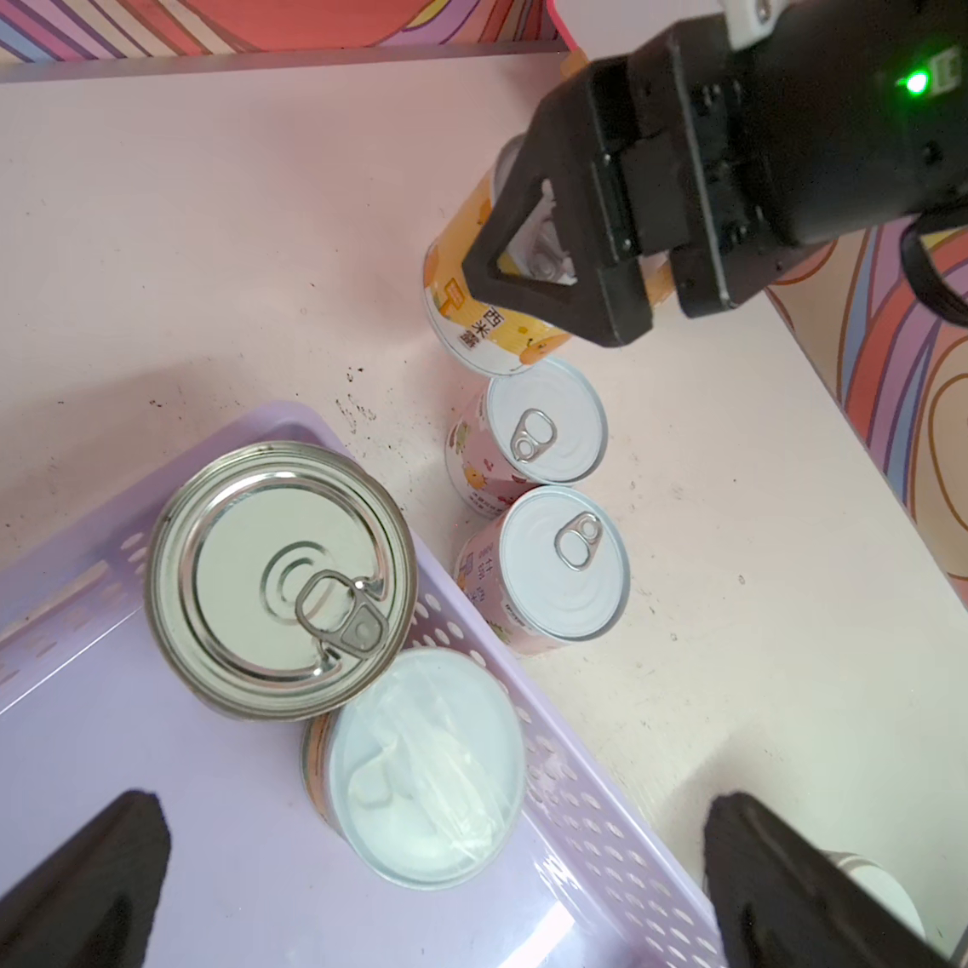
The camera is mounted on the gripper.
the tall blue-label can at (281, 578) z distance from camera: 7.3 in
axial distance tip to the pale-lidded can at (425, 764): 3.1 in
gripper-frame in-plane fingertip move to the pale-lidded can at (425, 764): 0.1 in left; 3.2 in down
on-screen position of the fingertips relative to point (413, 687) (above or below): Below
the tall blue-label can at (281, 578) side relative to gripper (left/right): Left
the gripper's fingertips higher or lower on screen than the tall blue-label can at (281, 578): Lower
